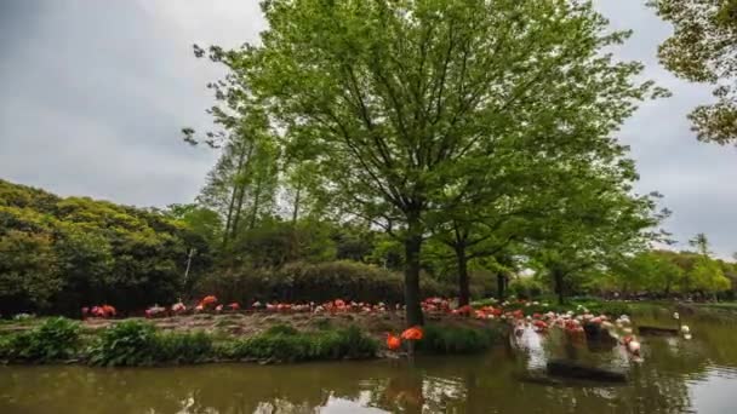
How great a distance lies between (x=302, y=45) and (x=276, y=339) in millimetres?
6727

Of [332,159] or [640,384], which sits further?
[332,159]

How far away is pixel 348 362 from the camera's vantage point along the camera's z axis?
9.29 metres

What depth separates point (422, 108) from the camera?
1066cm

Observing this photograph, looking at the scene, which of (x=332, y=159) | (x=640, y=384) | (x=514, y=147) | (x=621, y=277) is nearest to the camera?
(x=640, y=384)

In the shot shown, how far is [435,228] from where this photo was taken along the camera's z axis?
1072 centimetres

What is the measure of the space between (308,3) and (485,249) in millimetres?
10159

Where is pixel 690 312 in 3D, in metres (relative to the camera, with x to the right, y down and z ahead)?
(24.44, 8.06, 31.50)

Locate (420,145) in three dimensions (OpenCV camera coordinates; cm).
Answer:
(134, -159, 1077)

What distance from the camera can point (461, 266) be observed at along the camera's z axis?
14984mm

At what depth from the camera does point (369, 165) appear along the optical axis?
1127 centimetres

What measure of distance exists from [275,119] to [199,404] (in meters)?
6.84

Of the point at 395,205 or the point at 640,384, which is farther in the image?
the point at 395,205

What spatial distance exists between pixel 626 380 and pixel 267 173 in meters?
9.26

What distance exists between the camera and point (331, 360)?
30.9ft

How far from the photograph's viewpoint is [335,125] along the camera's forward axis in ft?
34.3

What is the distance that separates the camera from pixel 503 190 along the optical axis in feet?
31.6

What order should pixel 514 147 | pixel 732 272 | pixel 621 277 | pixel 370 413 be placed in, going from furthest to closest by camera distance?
pixel 732 272, pixel 621 277, pixel 514 147, pixel 370 413

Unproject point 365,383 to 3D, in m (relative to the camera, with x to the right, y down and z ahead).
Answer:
(-0.05, 3.18, 7.48)

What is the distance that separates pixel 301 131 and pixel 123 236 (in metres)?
12.1

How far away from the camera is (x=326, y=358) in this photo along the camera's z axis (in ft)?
30.9

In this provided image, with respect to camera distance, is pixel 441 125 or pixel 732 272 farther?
pixel 732 272

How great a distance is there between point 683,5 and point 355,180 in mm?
7594
